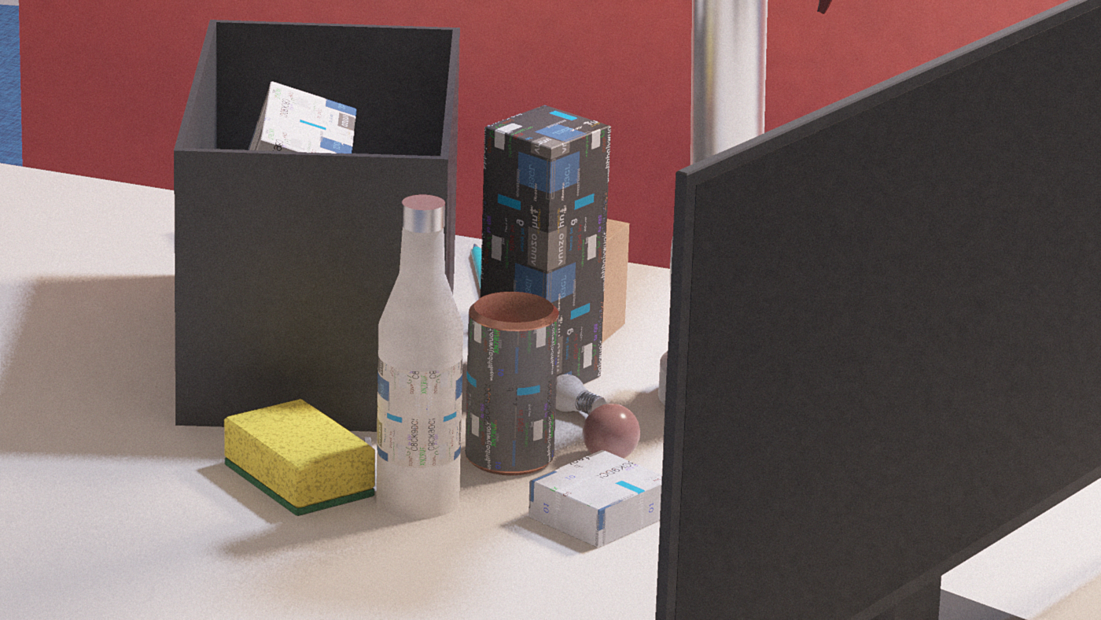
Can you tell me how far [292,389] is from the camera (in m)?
2.91

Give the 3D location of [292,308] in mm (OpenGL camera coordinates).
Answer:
(-191, 1, -2886)

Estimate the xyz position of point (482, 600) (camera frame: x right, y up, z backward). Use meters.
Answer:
(-0.047, -0.199, -2.674)

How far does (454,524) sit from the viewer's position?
278.3cm

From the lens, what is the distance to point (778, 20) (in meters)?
3.45

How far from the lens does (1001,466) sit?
8.488ft

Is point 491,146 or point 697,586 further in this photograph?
point 491,146

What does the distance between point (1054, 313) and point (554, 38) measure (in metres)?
1.02

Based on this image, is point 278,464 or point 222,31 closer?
point 278,464

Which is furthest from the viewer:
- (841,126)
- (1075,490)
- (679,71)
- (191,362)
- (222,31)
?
(679,71)

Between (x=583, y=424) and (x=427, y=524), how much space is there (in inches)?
6.53

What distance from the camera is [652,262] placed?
3.58 m

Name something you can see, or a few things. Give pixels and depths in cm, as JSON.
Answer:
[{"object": "bulb", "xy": [576, 396], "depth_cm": 294.9}, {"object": "sponge", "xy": [300, 457], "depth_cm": 278.8}]

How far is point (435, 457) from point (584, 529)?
0.389 ft

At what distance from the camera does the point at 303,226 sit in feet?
9.39

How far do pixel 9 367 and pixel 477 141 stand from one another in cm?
70.3

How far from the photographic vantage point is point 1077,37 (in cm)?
251.3

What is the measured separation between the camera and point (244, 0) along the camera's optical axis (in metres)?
3.62
